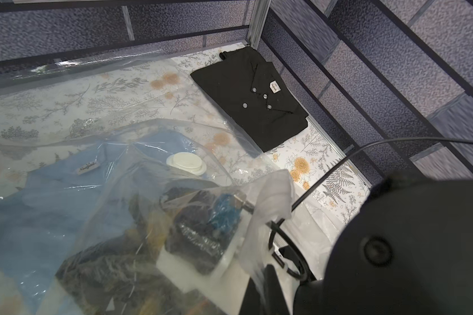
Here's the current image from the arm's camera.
- How wide should I open the fingers to get around the shirt (meters)? Tell me briefly.
- 0.285 m or so.
